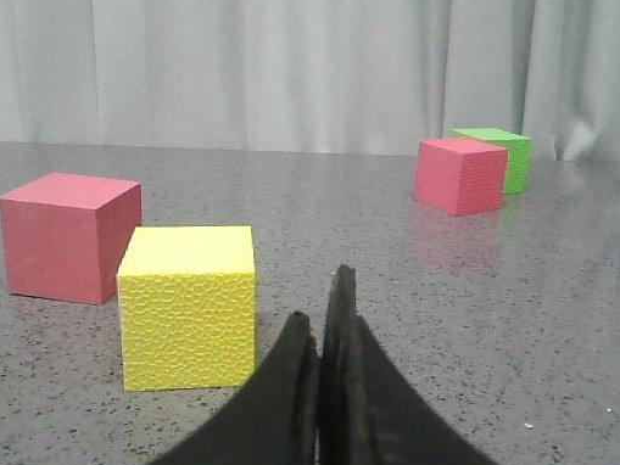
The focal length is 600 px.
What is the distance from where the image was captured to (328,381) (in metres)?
0.11

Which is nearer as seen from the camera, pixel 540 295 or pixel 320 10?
pixel 540 295

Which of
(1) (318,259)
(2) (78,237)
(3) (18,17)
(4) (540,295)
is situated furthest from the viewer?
(3) (18,17)

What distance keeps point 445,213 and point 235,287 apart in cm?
33.4

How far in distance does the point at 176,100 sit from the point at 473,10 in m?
0.39

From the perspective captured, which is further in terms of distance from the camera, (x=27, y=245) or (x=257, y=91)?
(x=257, y=91)

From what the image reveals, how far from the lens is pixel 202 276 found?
268 millimetres

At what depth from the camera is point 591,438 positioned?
262mm

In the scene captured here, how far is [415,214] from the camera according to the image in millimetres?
553

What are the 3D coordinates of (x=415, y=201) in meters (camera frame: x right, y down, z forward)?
(0.107, -0.031, 0.596)

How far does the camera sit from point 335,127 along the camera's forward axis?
0.78 m

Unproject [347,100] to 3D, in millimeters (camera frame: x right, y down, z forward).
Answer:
(49, -170, 764)

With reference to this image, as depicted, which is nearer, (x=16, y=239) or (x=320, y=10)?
(x=16, y=239)

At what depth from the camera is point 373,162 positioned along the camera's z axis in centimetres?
74.9

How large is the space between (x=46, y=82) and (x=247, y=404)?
76.6 cm

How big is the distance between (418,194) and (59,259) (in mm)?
353

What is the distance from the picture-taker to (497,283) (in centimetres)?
41.5

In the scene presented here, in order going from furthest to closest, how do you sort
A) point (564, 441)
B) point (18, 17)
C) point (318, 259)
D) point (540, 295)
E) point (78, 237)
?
1. point (18, 17)
2. point (318, 259)
3. point (540, 295)
4. point (78, 237)
5. point (564, 441)

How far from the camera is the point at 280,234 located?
1.611 feet

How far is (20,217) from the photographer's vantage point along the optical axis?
352mm

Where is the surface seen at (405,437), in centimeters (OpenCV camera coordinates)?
(1.2, 2.6, 7.5)

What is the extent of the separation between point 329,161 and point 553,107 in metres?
0.31

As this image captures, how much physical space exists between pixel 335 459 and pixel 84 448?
19.3cm
